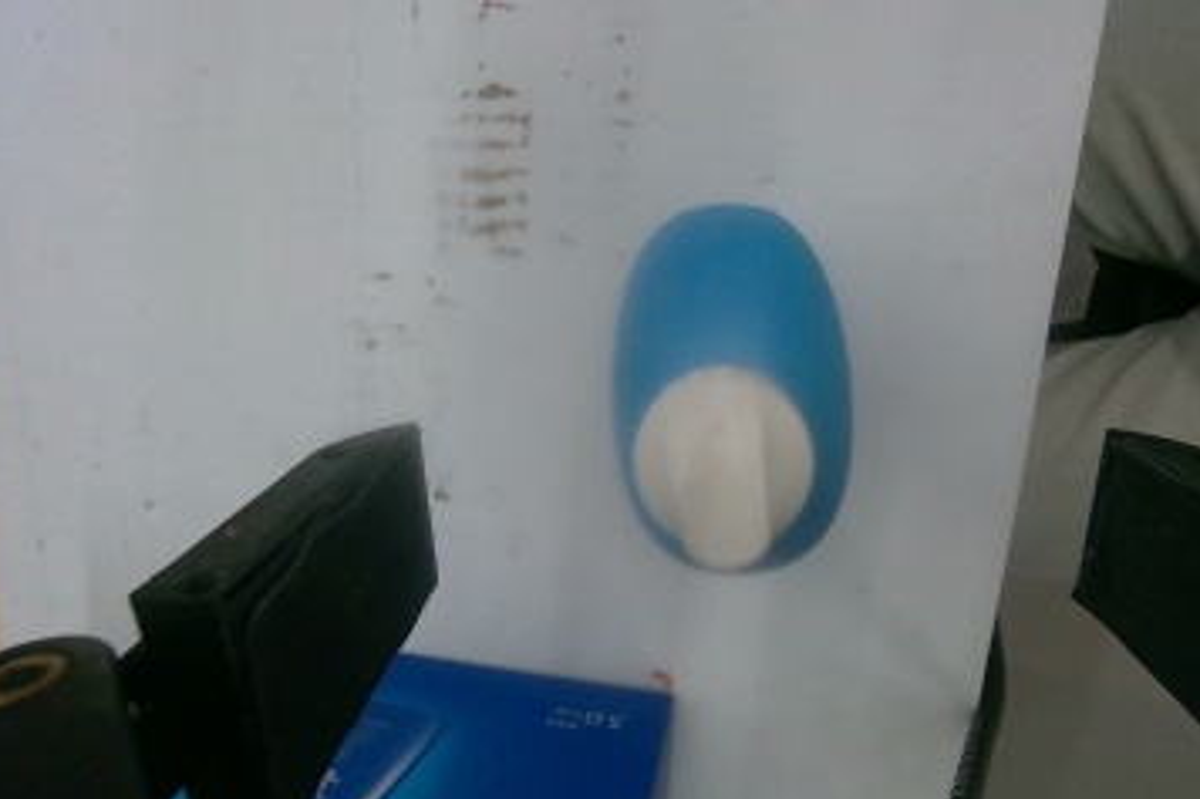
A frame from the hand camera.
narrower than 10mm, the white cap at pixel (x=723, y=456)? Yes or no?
no
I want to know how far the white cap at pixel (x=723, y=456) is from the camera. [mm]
125mm
